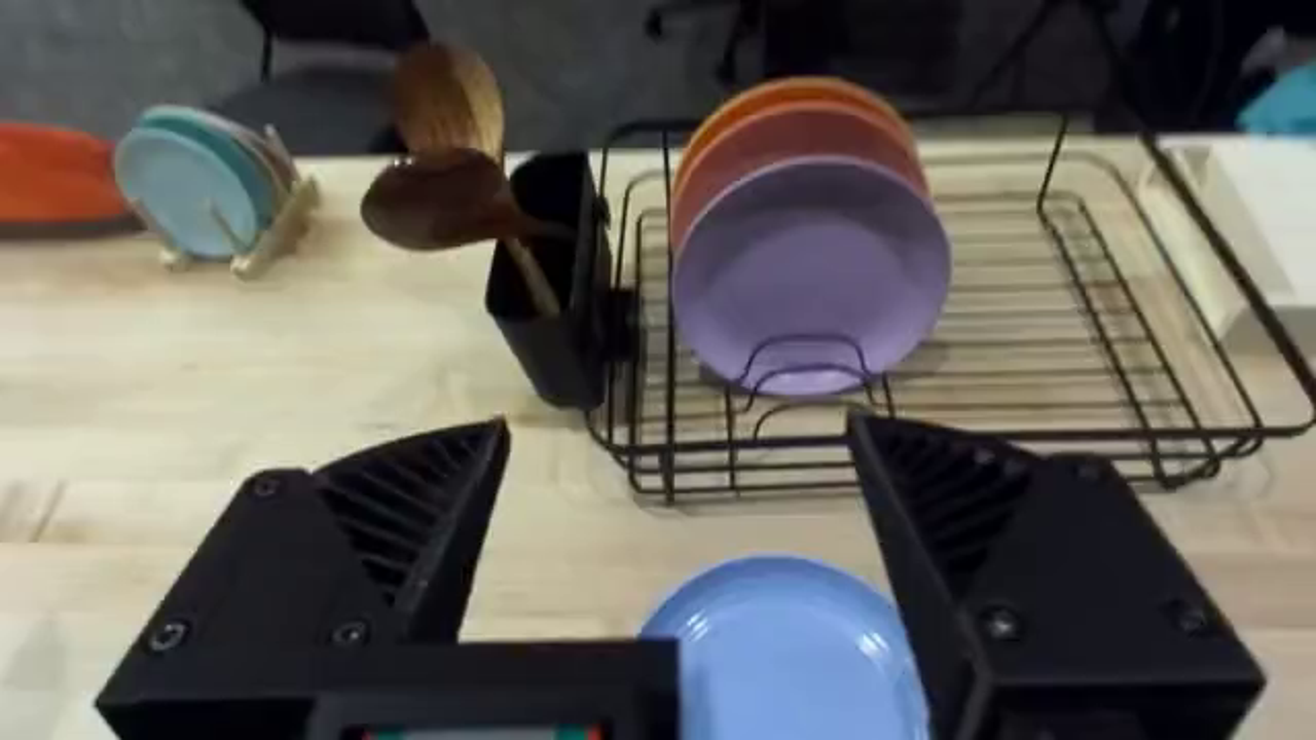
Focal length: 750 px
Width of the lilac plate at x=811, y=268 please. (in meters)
0.174 meters.
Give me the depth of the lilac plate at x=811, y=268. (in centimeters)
49.3 centimeters.
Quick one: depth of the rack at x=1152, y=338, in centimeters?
53.5 centimeters.
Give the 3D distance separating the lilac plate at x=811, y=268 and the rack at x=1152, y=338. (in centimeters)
25.9 centimeters.
